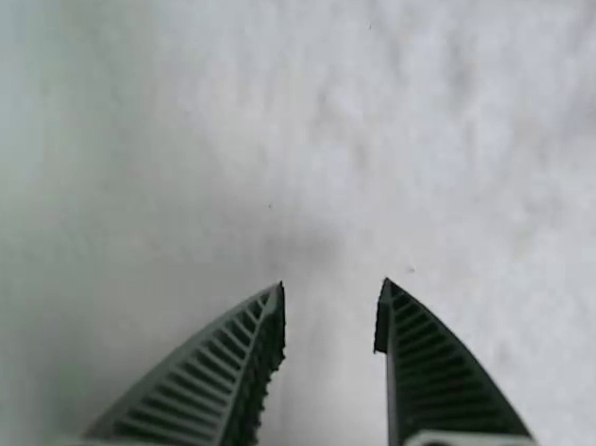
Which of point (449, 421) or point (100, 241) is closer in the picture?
point (449, 421)

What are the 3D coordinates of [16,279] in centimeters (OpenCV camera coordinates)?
(-10.4, 2.1, 17.9)

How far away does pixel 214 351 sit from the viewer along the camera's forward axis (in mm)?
102

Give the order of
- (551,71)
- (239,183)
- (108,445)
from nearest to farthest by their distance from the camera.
(108,445)
(551,71)
(239,183)

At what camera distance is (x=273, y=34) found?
151mm

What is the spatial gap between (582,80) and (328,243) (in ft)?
0.287

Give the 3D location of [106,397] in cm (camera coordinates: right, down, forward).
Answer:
(-6.9, 6.3, 17.5)

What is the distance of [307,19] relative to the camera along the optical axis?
14.8 cm

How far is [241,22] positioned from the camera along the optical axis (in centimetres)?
15.3

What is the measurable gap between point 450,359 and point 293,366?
72 mm

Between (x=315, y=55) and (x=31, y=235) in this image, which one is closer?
(x=315, y=55)

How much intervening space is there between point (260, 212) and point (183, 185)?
2.8 centimetres

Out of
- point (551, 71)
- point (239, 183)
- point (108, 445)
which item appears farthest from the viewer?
point (239, 183)

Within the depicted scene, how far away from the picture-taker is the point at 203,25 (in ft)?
0.511

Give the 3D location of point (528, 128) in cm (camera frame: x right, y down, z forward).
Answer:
(6.7, -2.7, 13.6)

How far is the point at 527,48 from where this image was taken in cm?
13.4

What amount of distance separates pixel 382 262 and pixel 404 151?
0.035 metres

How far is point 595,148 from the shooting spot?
5.21 inches

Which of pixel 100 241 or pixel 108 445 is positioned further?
pixel 100 241

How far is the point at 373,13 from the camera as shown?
0.143m

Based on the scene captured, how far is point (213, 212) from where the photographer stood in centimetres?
16.0

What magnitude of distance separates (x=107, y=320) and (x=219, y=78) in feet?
0.307

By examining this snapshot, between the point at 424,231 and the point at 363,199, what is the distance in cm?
2.1
